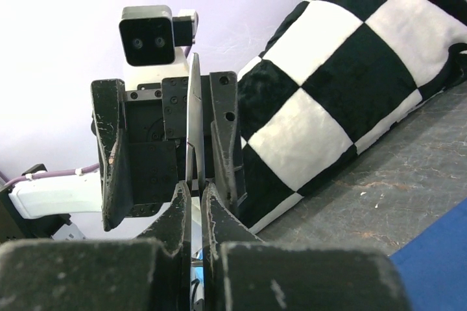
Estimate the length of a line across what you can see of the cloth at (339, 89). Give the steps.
Real size ~ 31.5 cm
Opposite edges: (286, 17), (376, 139)
Size in pixels = sqrt((376 - 286)**2 + (139 - 17)**2) = 152 px
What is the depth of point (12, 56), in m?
0.692
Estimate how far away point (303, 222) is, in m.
0.570
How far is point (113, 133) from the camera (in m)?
0.193
